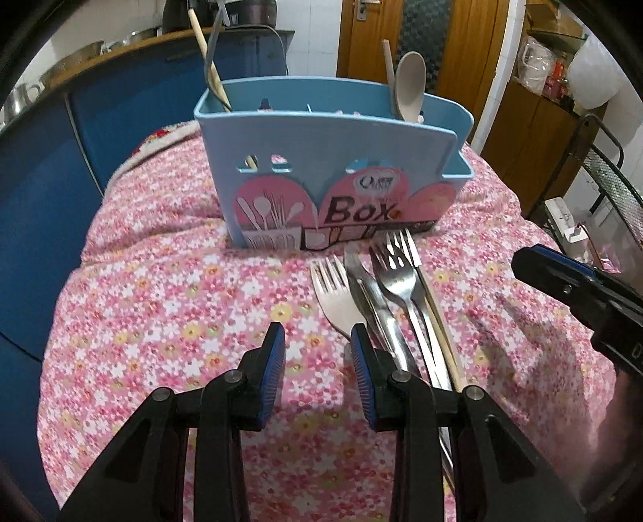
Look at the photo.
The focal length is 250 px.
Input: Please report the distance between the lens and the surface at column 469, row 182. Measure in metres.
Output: 0.265 metres from the camera.
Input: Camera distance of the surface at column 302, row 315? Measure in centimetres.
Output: Maybe 15.2 centimetres.
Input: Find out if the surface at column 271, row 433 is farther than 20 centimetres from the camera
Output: no
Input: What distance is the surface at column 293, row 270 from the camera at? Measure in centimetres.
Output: Somewhere near 17.2 centimetres.
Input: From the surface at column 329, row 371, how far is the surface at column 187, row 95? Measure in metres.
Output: Roughly 0.780 metres in a straight line.
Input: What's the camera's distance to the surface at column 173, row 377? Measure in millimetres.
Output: Estimated at 120 millimetres.
